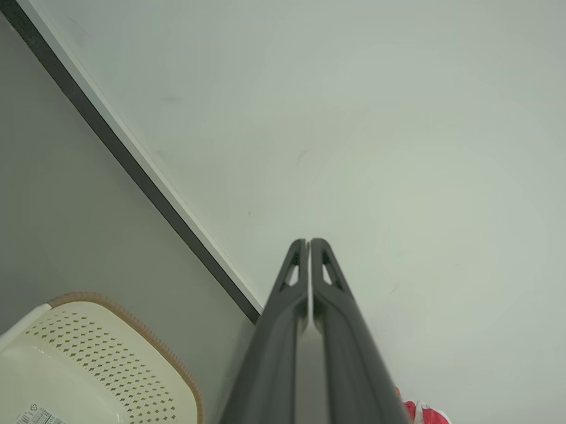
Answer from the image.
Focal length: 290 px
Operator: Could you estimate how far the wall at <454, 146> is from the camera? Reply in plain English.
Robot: Roughly 53.5 cm.
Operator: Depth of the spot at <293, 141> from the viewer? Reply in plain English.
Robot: About 58.2 cm.
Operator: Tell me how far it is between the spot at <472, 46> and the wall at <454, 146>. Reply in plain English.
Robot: It's about 16.8 cm.
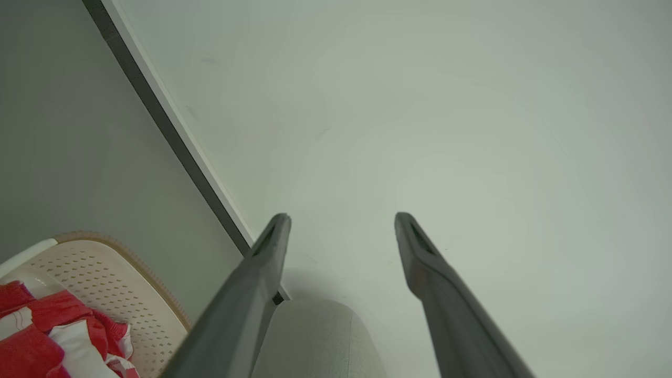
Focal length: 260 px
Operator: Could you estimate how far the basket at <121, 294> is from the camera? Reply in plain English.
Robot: Roughly 37.3 cm.
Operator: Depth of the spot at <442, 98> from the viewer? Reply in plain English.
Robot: About 51.0 cm.
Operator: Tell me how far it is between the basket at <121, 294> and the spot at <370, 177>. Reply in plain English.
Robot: It's about 51.4 cm.
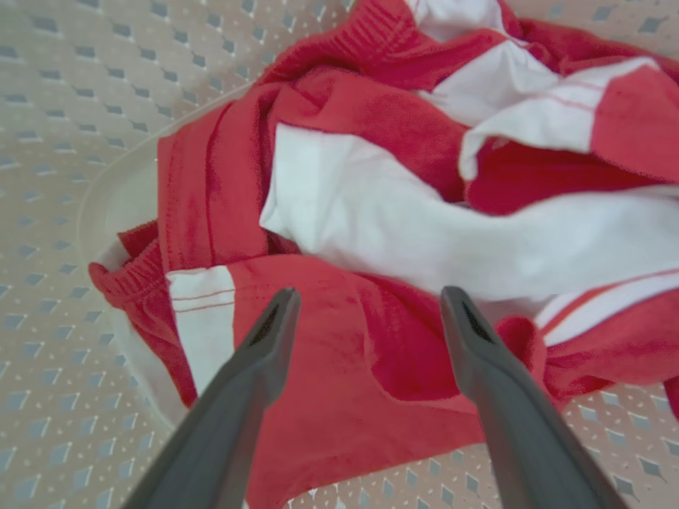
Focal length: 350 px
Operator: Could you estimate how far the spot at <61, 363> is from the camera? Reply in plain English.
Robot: Roughly 14.5 cm.
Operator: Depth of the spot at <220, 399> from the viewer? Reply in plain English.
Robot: About 6.8 cm.
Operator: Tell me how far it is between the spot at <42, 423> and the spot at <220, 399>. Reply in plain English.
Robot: It's about 11.0 cm.
